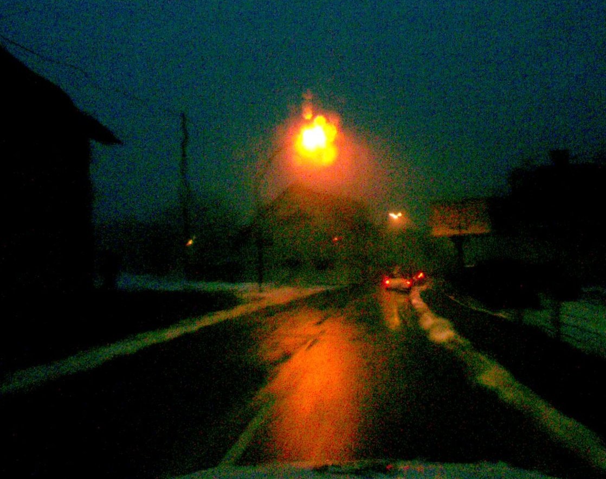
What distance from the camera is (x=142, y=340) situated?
1062 cm

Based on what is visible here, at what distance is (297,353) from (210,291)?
17.7m

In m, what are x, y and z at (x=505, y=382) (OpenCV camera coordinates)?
(2.50, 1.73, 6.24)

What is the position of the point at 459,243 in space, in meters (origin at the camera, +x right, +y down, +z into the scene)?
(7.46, 0.17, 24.58)

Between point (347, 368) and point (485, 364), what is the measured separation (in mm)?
1975

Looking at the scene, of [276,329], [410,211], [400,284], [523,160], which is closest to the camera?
[276,329]

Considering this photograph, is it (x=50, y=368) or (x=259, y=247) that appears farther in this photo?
(x=259, y=247)

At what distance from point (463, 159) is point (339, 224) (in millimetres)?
27108

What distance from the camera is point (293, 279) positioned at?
5239 cm

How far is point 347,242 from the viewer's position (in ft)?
167

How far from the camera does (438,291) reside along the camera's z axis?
24.7m

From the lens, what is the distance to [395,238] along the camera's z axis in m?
25.3

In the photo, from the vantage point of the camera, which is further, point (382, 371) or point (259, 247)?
point (259, 247)

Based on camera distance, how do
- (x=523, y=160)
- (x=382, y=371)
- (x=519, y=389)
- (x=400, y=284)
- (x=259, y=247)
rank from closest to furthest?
(x=519, y=389) < (x=382, y=371) < (x=523, y=160) < (x=400, y=284) < (x=259, y=247)

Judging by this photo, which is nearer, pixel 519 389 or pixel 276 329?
pixel 519 389

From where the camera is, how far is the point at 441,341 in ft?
33.9

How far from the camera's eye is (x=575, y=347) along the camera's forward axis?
8377mm

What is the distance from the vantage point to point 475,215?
24.3 meters

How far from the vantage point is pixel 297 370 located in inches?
303

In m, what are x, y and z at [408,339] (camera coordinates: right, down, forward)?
(2.22, 2.07, 10.80)

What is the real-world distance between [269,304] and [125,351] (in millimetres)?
11845

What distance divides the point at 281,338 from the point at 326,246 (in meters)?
40.2

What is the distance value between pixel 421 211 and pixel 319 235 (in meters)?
26.9
